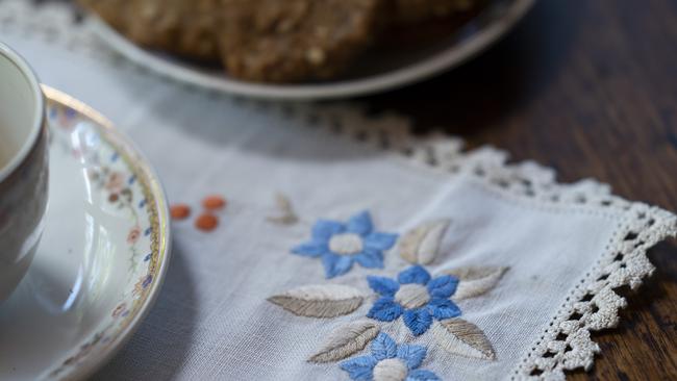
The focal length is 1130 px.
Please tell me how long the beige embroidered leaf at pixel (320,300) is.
27 mm
